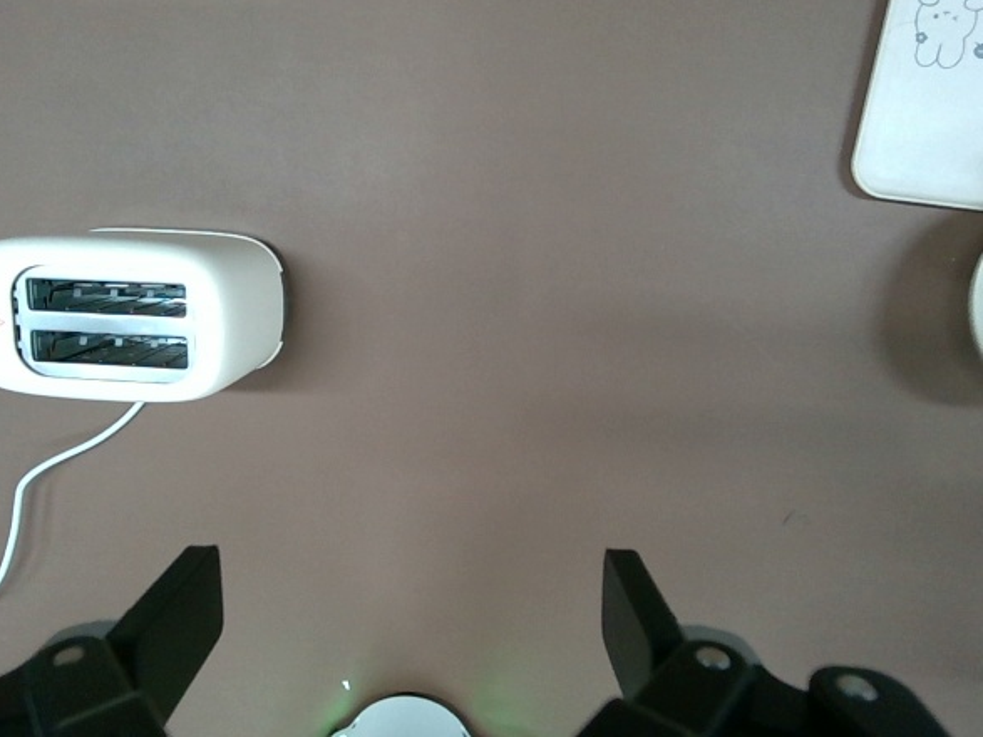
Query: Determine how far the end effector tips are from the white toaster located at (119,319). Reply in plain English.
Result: From the end effector fingertips to the white toaster located at (119,319) it is 0.45m.
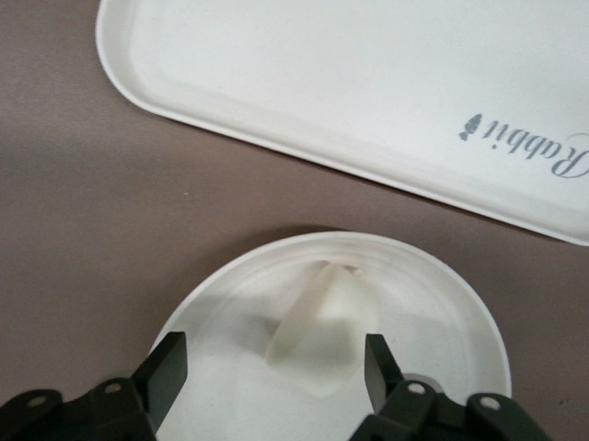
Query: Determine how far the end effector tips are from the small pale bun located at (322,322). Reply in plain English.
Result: From the end effector fingertips to the small pale bun located at (322,322) it is 0.03m.
